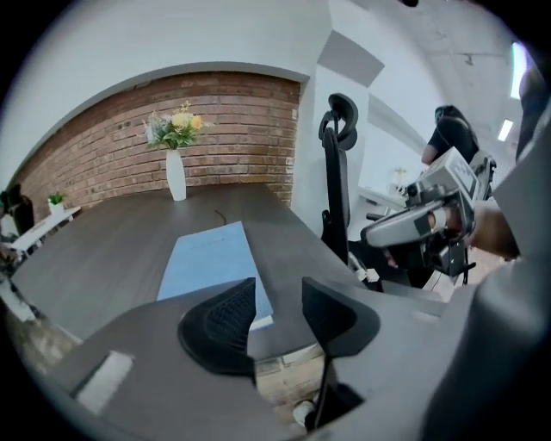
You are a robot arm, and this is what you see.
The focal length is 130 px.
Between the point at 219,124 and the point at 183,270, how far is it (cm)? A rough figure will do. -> Approximately 76cm
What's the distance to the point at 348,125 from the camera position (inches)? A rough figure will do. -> Approximately 11in
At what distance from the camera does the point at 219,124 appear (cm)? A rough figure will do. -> Approximately 60cm
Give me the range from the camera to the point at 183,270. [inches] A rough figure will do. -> Approximately 7in
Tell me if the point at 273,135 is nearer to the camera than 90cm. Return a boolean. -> True
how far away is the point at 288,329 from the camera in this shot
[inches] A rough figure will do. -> Approximately 5in
